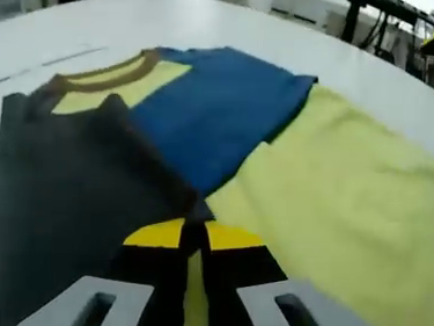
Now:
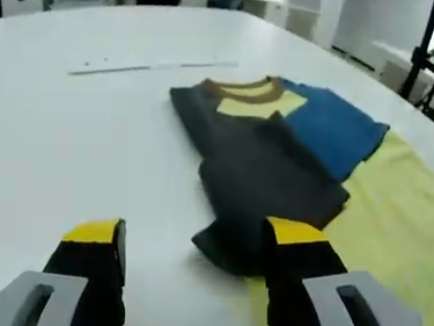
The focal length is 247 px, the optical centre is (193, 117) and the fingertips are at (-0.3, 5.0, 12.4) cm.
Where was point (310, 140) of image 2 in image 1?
[172, 125]
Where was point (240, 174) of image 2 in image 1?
[30, 201]
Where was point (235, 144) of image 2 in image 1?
[54, 154]
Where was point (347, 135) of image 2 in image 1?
[245, 103]
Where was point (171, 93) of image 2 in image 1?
[4, 102]
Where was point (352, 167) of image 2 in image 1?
[245, 153]
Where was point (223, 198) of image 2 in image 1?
out of view
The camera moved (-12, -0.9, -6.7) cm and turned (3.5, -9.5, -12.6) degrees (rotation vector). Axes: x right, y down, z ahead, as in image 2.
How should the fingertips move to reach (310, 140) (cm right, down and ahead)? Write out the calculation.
Match in image 1: (172, 125)
Lens distortion: too large to triangulate
Estimated depth ≈ 25.8 cm
Right of the camera ≈ 13.4 cm
Down from the camera ≈ 2.7 cm
From the fingertips = (right, down, depth) − fingertips = (13.4, 2.7, 25.8) − (-0.3, 5.0, 12.4) = (13.7, -2.3, 13.4) cm
Between the fingers? no
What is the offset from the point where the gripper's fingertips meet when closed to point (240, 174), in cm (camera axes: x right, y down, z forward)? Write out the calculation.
Match in image 1: (30, 201)
Lens distortion: too large to triangulate
Estimated depth ≈ 19.3 cm
Right of the camera ≈ 3.8 cm
Down from the camera ≈ 4.6 cm
From the fingertips = (right, down, depth) − fingertips = (3.8, 4.6, 19.3) − (-0.3, 5.0, 12.4) = (4.1, -0.4, 6.9) cm
Between the fingers? no
